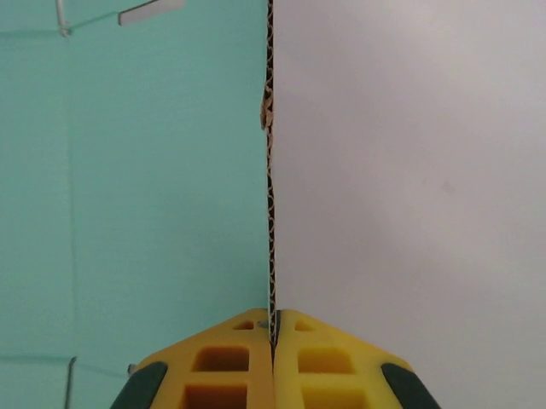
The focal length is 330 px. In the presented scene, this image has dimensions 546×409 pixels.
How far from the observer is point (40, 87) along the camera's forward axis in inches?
7.99

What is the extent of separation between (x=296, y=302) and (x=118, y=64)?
0.17m

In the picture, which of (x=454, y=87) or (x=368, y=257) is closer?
(x=368, y=257)

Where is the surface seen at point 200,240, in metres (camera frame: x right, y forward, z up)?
(-0.041, 0.183, -0.020)

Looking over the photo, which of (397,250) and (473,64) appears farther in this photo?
(473,64)

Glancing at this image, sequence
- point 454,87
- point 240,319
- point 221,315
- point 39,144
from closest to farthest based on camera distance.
1. point 240,319
2. point 221,315
3. point 39,144
4. point 454,87

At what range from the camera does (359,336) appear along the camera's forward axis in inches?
6.96

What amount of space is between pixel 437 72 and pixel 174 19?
177 millimetres

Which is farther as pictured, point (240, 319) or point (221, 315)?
point (221, 315)

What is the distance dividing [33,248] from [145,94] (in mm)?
108

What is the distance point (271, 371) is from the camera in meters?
0.06

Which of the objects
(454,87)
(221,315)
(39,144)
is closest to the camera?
(221,315)

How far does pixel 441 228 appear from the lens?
0.20 metres

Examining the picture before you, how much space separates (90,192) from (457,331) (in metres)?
0.22

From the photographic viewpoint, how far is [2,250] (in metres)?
0.18

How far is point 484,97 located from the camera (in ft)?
0.74

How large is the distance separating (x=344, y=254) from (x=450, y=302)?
0.07 meters

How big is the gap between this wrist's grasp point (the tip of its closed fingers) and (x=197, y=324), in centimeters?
9.7

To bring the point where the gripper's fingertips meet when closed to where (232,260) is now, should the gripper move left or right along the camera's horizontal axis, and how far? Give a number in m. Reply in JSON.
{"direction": "left", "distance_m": 0.024}

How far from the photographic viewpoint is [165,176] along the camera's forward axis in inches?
7.39

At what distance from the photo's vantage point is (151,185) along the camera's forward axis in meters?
0.19

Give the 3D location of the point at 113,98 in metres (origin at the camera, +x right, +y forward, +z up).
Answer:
(-0.097, 0.198, 0.063)

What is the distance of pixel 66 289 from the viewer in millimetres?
185

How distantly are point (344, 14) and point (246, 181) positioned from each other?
0.467 ft

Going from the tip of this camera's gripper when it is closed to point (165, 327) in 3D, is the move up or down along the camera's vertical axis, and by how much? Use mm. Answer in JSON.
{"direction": "down", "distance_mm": 31}

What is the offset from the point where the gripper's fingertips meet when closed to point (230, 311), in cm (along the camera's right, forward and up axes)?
(-2.4, 8.2, -2.1)

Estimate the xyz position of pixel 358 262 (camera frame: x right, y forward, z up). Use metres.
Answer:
(0.047, 0.187, -0.033)
